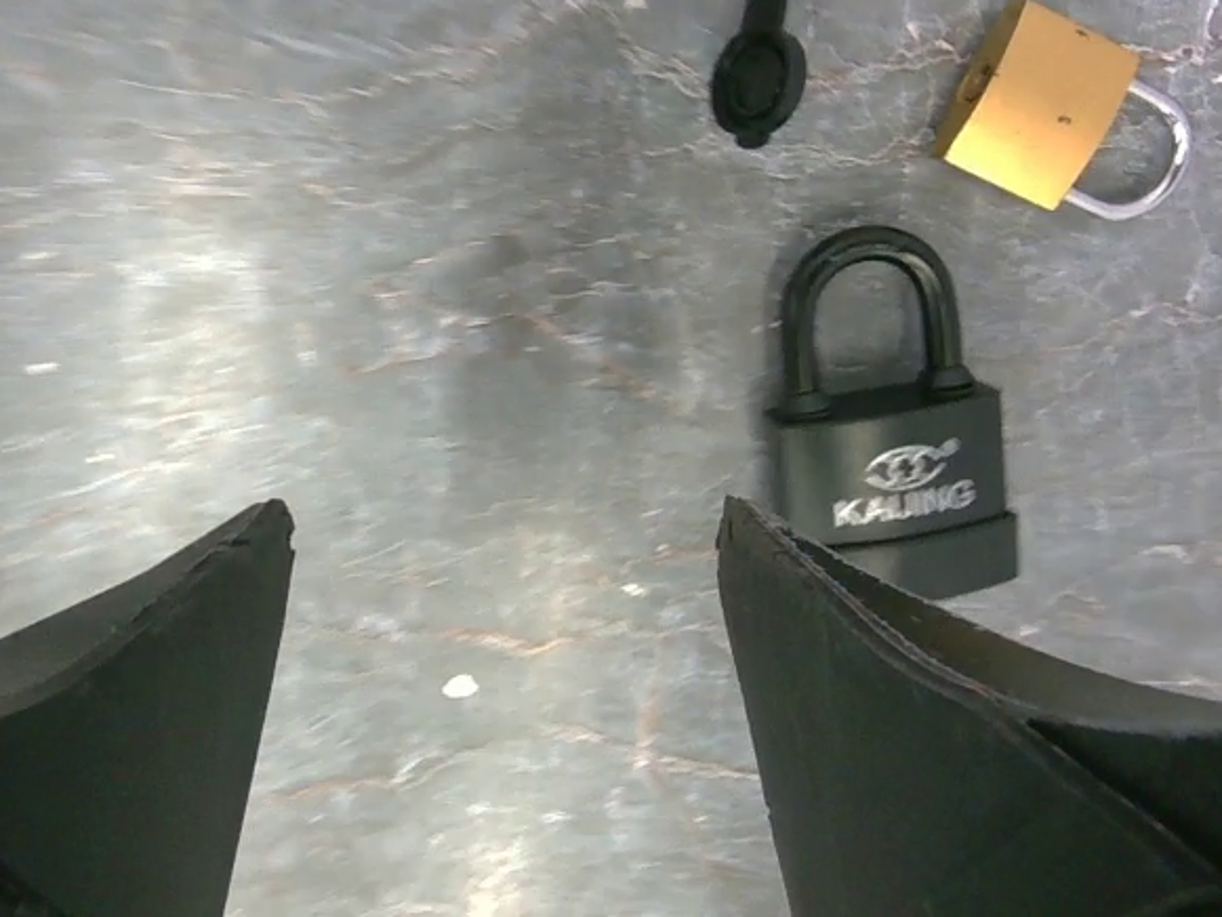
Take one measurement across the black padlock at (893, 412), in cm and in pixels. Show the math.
Real span: about 5.0 cm
Opposite edges: (777, 427), (999, 400)
Apparent span = sqrt((999 - 777)^2 + (427 - 400)^2) = 224 px
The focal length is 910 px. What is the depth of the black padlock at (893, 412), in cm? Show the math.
Depth = focal length * real span / apparent span = 910 * 5.0 / 224 = 20.3 cm
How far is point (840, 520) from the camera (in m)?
0.21
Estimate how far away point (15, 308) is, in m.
0.22
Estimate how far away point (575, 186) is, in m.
0.21
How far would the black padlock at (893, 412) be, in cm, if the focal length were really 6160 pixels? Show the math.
Depth = focal length * real span / apparent span = 6160 * 5.0 / 224 = 137.5 cm
